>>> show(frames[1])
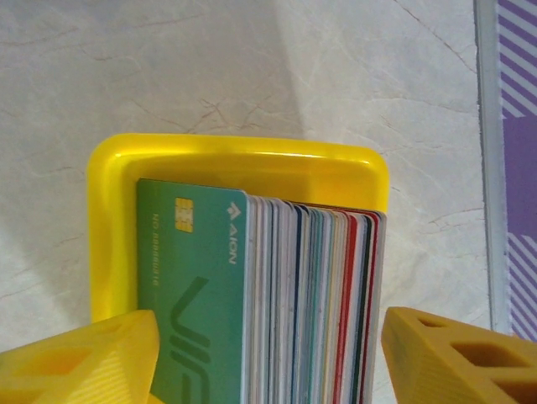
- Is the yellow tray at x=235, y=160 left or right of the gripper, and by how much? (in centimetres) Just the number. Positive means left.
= 1.4
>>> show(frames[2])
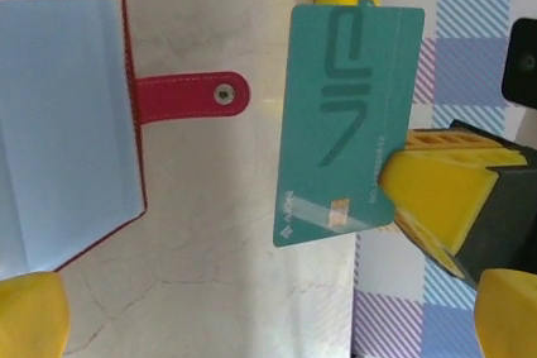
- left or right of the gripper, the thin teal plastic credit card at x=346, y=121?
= right
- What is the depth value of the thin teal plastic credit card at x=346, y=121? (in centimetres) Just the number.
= 17.3
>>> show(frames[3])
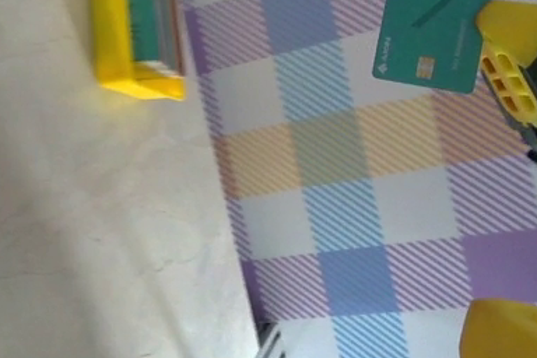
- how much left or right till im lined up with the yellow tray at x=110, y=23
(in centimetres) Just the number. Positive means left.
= 8.0
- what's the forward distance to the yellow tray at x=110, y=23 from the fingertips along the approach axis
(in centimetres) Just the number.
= 38.6
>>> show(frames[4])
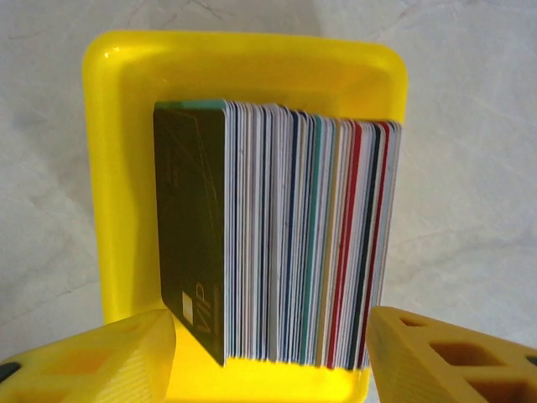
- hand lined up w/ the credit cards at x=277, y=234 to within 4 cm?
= Yes
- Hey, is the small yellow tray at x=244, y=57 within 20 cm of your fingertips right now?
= Yes
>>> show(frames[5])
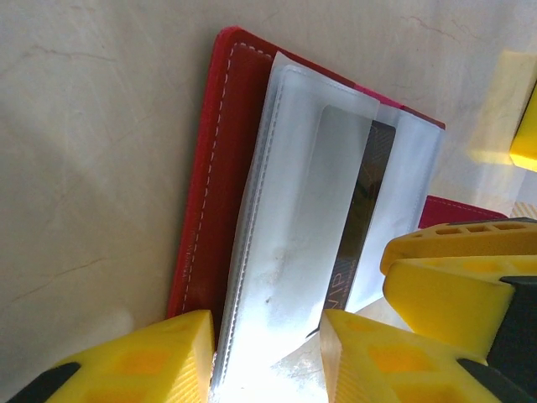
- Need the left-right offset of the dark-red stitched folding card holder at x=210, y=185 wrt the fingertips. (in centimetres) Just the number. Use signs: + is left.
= 1.4
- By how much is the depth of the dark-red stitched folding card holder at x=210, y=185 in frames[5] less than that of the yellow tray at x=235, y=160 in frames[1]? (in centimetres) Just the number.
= 5.7
